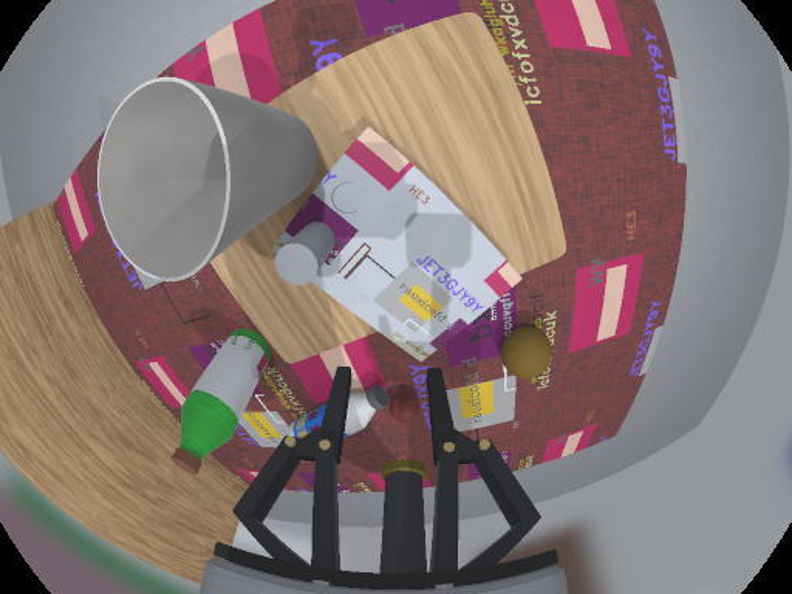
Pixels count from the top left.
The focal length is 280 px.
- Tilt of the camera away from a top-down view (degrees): 29
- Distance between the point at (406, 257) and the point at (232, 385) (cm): 22.8
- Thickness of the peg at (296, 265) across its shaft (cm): 3.2
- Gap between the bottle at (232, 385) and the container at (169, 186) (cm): 16.3
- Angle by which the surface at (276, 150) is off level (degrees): 88
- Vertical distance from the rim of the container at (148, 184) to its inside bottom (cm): 15.7
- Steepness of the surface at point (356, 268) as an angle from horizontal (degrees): 0
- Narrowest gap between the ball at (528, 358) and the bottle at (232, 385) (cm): 29.4
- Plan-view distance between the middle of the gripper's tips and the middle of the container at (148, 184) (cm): 16.1
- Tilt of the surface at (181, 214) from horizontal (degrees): 88
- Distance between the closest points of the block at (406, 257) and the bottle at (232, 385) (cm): 13.9
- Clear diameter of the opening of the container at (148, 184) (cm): 10.4
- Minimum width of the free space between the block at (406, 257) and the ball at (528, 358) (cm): 6.1
